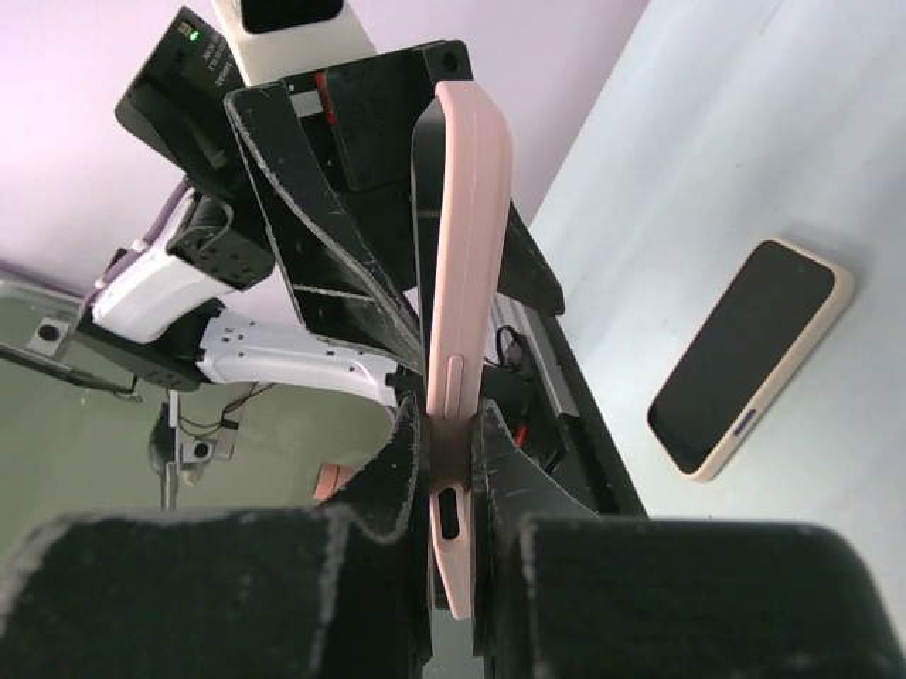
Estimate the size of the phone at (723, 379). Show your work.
True span ≈ 14.7 cm
Edge pixels: (668, 453), (816, 256)
Apparent span = √((816 − 668)² + (453 − 256)²) = 246 px
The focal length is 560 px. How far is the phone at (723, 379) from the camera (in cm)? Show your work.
Distance from the camera = focal length × true span ÷ apparent span = 560 × 14.7 ÷ 246 = 33.5 cm
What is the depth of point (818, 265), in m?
0.30
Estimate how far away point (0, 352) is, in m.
0.67
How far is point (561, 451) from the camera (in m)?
0.50
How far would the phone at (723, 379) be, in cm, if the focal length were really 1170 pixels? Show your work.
Distance from the camera = focal length × true span ÷ apparent span = 1170 × 14.7 ÷ 246 = 69.9 cm
